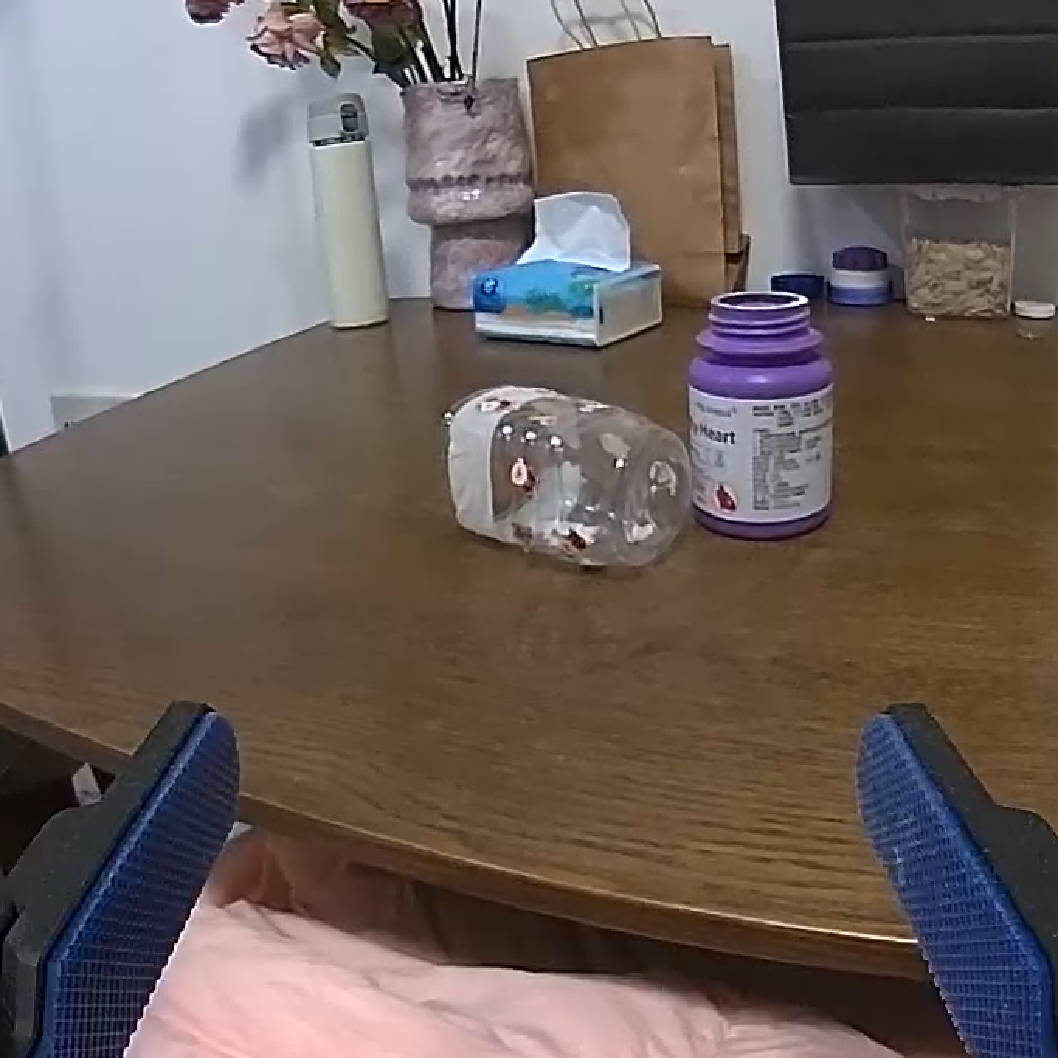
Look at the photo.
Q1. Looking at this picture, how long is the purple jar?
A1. I'd put the purple jar at 102 mm.

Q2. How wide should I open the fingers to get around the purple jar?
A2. I'd estimate 59 mm.

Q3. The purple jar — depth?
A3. The purple jar sits about 381 mm away.

